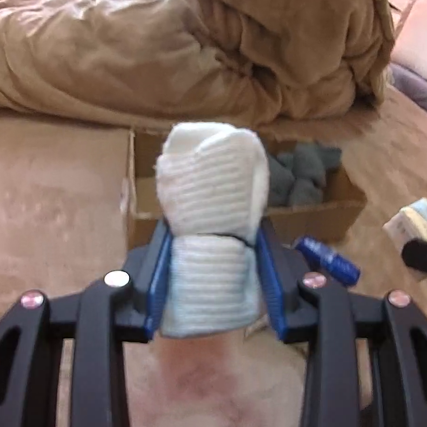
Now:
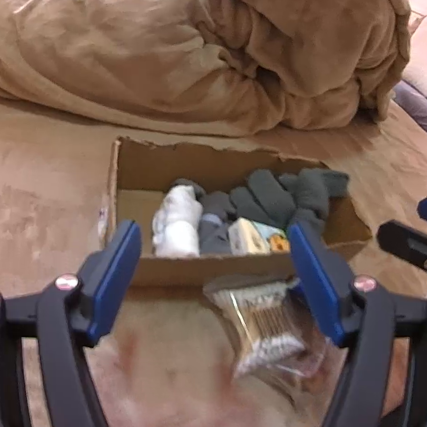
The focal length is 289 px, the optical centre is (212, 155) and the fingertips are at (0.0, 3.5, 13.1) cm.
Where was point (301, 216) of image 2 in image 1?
[300, 186]
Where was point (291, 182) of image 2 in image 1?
[289, 159]
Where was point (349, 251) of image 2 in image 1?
[348, 215]
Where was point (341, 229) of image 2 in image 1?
[338, 196]
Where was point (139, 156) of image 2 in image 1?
[152, 148]
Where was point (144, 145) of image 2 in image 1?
[156, 137]
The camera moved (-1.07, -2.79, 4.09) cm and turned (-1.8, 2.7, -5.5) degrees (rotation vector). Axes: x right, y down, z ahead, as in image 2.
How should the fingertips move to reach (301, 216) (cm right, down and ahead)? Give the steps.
Same point in image 1: (300, 186)
Lens distortion: small
Without the rotation = (300, 186) rotated by (1.8, -2.7, 5.5) degrees = (282, 184)
Shift in y = 184 − 216 = -32 px
Pixels from centre = 184 − 155 = 29 px
Depth = (focal length × move down − pixels from centre × move ahead) / shift = (289 × (-2.79) − 29 × 4.09) / (-32) = (-806.31 − 118.61) / (-32) = -924.92 / (-32) = 28.9 cm
Right of the camera ≈ 9.3 cm
Down from the camera ≈ 6.4 cm
Offset = (right, down, depth) − fingertips = (9.3, 6.4, 28.9) − (0.0, 3.5, 13.1) = (9.3, 2.9, 15.8) cm
Between the fingers? no
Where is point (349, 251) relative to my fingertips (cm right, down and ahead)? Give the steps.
Same point in image 1: (348, 215)
Lens distortion: too large to triangulate
Depth ≈ 24.9 cm
Right of the camera ≈ 13.4 cm
Down from the camera ≈ 9.4 cm
Offset = (right, down, depth) − fingertips = (13.4, 9.4, 24.9) − (0.0, 3.5, 13.1) = (13.4, 5.9, 11.8) cm
Between the fingers? no
